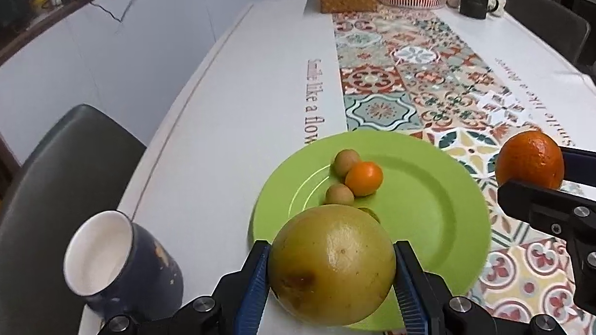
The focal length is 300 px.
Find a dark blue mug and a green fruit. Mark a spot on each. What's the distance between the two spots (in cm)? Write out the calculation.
Dark blue mug: at (113, 281), depth ≈ 15.6 cm
Green fruit: at (330, 267), depth ≈ 8.9 cm
Gap in the image plane ≈ 15.6 cm
Depth gap = 15.6 - 8.9 = 6.7 cm
Total distance = √(gap in the image plane² + depth gap²) = √(15.6² + 6.7²) = 17.0 cm
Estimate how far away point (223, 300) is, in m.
0.077
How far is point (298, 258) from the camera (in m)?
0.091
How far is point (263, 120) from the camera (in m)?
0.409
